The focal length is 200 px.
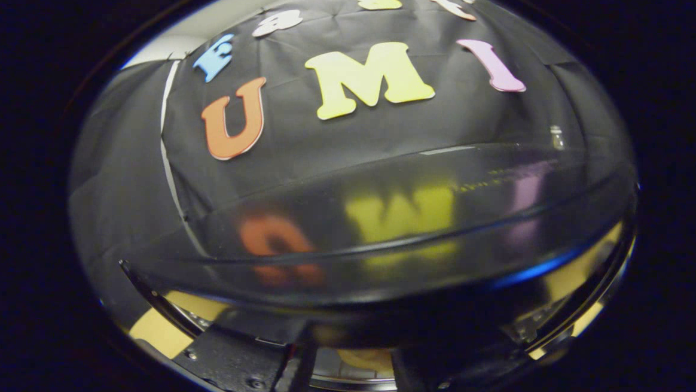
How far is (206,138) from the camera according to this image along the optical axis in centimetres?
55.6

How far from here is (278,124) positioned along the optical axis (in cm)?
51.8

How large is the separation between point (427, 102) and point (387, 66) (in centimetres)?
18.3

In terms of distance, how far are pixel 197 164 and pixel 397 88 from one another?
778 mm

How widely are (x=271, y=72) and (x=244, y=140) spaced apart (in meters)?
0.290

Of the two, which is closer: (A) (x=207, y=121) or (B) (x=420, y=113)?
(B) (x=420, y=113)

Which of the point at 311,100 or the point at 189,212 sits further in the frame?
the point at 189,212

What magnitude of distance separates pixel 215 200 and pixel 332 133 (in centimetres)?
51.1

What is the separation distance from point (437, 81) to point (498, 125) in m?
0.239

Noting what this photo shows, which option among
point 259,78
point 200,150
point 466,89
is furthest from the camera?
point 200,150

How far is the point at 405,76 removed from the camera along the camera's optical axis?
1.475 feet

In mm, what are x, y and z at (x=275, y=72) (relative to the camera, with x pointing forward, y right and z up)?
(479, -247, 475)

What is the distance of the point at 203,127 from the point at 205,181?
0.249m

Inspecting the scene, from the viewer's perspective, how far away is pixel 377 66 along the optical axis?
17.98 inches

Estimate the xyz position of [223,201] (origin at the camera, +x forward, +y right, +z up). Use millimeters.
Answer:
(591, -453, -16)

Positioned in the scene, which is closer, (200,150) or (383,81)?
(383,81)

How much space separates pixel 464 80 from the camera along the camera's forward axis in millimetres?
398

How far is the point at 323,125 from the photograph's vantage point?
0.513m

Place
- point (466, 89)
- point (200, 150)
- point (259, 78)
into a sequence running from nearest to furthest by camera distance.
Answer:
point (466, 89)
point (259, 78)
point (200, 150)

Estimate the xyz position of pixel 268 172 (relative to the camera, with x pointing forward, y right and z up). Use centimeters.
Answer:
(55.5, -24.6, 8.6)

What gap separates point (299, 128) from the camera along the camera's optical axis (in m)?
0.518

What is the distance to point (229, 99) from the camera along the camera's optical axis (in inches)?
20.47

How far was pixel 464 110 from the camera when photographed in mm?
426
